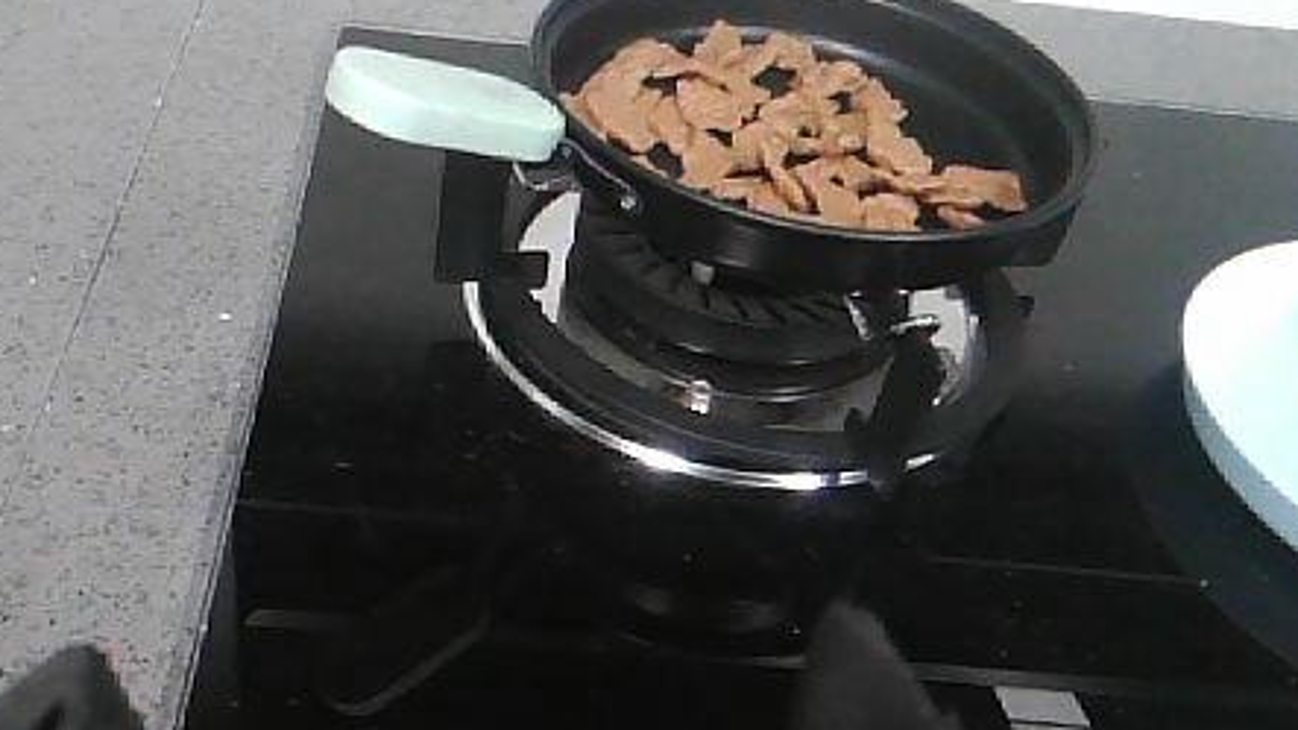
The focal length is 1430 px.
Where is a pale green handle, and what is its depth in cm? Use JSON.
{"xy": [408, 98], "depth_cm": 32.2}
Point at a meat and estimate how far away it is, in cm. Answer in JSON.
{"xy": [777, 127], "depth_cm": 42.8}
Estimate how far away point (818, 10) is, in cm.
47.6
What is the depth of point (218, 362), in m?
0.438
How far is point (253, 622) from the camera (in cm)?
36.0
